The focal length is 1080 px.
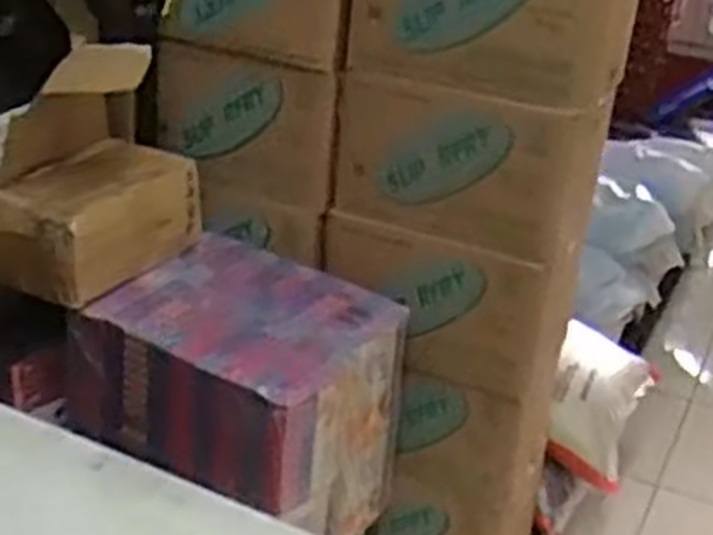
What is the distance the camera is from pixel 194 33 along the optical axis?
1763mm

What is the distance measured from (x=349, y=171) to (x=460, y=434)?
1.555 feet

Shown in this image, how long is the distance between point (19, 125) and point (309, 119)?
0.450 m

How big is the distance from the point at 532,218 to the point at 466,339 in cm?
23.4

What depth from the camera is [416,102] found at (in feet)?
5.411

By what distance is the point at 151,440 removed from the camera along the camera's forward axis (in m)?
1.568

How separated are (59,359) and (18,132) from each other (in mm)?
354

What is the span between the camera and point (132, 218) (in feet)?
5.340

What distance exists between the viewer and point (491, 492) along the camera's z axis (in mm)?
1831

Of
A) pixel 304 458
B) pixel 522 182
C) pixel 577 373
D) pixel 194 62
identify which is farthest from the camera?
pixel 577 373

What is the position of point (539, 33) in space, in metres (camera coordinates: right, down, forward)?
(0.259, -0.331, 1.525)

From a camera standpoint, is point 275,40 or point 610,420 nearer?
point 275,40

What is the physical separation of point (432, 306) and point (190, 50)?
0.577 m

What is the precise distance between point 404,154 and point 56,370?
63.8 cm

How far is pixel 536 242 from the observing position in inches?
64.58

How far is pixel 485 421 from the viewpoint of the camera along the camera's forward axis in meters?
1.779

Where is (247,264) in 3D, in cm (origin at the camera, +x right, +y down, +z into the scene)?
(-17.7, -0.4, 175.8)

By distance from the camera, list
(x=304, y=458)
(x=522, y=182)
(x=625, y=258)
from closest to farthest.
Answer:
(x=304, y=458) < (x=522, y=182) < (x=625, y=258)

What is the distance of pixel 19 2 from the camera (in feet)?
5.232

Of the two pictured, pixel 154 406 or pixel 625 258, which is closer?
pixel 154 406

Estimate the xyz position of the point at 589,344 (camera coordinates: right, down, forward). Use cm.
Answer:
(49.5, 16.3, 227.6)

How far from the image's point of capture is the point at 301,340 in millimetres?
1497

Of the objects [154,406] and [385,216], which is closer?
[154,406]
